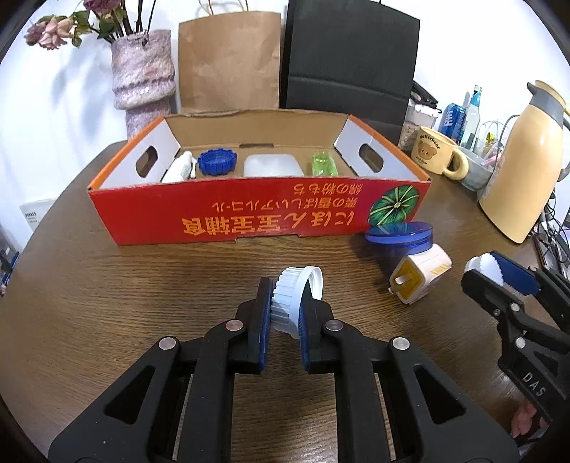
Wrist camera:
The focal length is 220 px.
Query: how much behind pixel [195, 189] is pixel [294, 105]
[A] 198 mm
[B] 128 mm
[C] 307 mm
Result: [A] 198 mm
Query: Give me the depth of pixel [150, 113].
[A] 318 mm
[B] 468 mm
[C] 146 mm
[D] 216 mm
Result: [A] 318 mm
Query: Say the depth of pixel [273, 319].
[A] 100 mm
[B] 56 mm
Result: [A] 100 mm
Query: What's the range from the camera to pixel [104, 242]?
[A] 370 mm
[B] 1562 mm
[C] 180 mm
[D] 761 mm
Result: [C] 180 mm
Query: Say whether pixel [361, 136] sits closer to the lens than pixel [299, 393] does.
[A] Yes
[B] No
Result: [B] No
Query: What's the 3D distance pixel [104, 242] to pixel [150, 113]?
[A] 165 mm
[B] 272 mm
Result: [B] 272 mm
Query: How far are pixel [361, 136] and pixel [294, 105] from each other?
[A] 39 mm
[B] 72 mm
[C] 133 mm
Result: [C] 133 mm
Query: Could you work out the distance between pixel [273, 319] and pixel [195, 189]?
[A] 61 mm
[B] 105 mm
[C] 181 mm
[D] 312 mm
Result: [B] 105 mm
